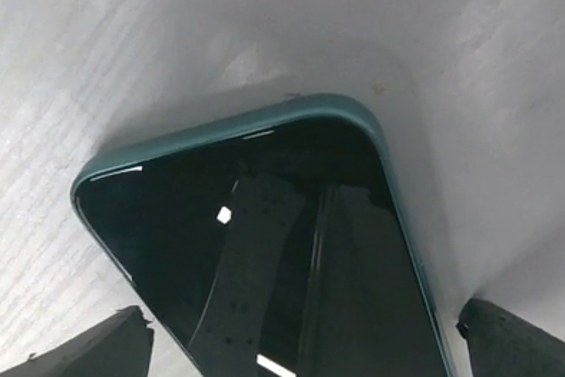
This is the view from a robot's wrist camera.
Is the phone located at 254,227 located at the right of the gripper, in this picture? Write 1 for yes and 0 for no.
0
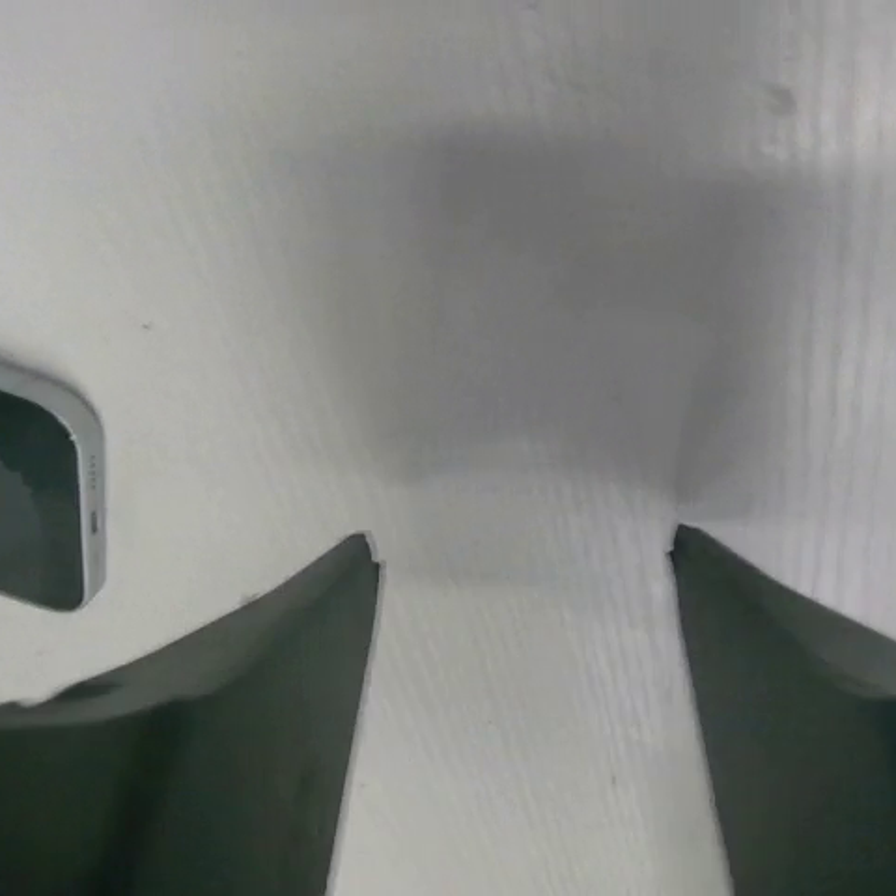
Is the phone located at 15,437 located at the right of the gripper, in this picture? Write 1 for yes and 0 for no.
0
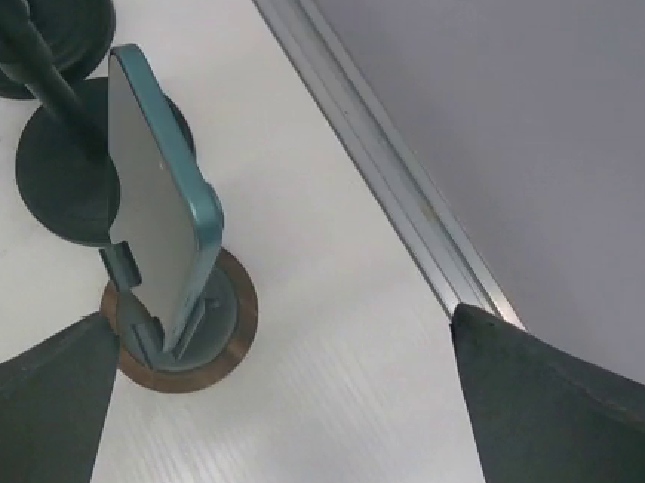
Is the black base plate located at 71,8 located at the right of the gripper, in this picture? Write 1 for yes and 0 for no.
0
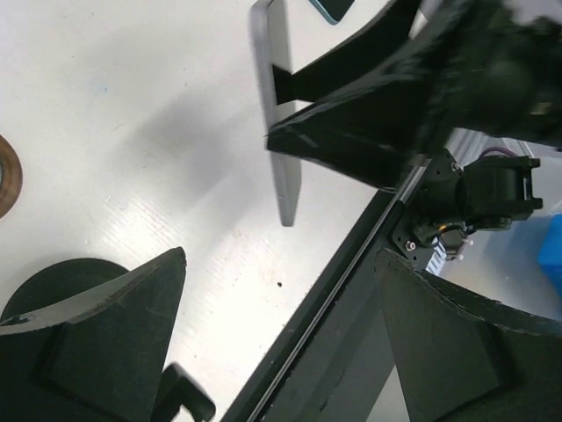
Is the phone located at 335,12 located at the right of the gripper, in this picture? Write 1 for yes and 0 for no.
1
